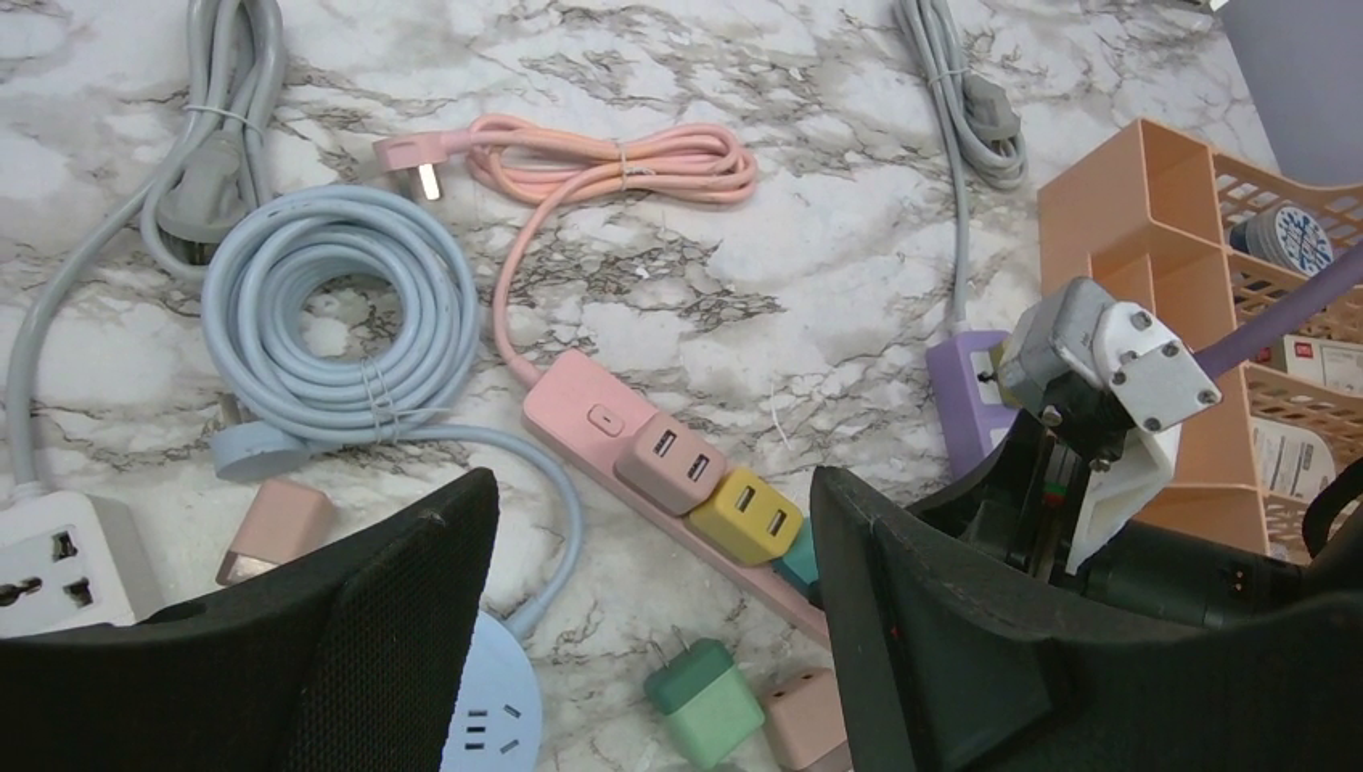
**Question:** If the image were flipped only top to bottom, which side of the purple power strip seen at <978, 417> would the plug seen at <749, 521> be on, right or left?
[a] right
[b] left
**Answer:** b

**Question:** To narrow the gap between the plug seen at <749, 521> and the purple power strip seen at <978, 417> by nudging only the purple power strip seen at <978, 417>, which side of the purple power strip seen at <978, 417> do you touch, left or right, in the camera's view?
[a] left
[b] right
**Answer:** b

